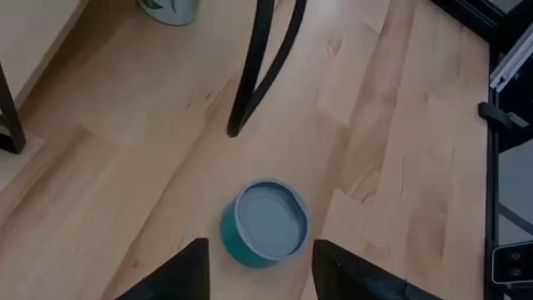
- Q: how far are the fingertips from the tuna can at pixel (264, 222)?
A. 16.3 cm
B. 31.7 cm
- A
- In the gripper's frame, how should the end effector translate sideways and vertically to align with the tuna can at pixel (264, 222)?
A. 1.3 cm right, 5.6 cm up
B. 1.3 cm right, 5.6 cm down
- B
